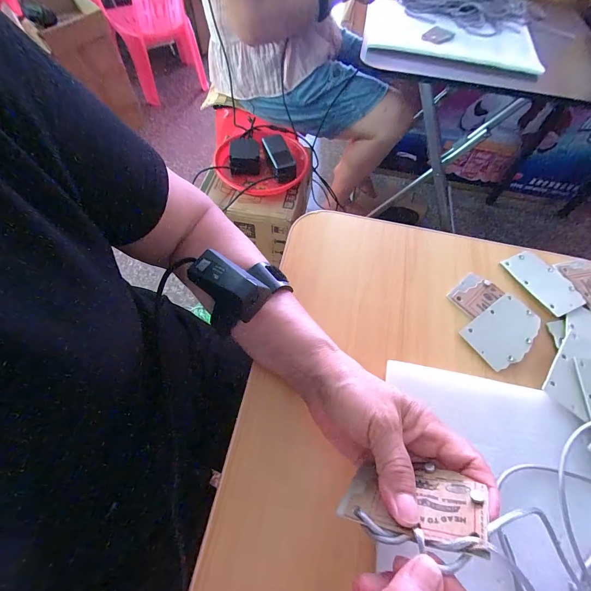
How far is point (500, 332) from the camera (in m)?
0.324
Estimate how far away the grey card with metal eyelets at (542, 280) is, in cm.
36.2
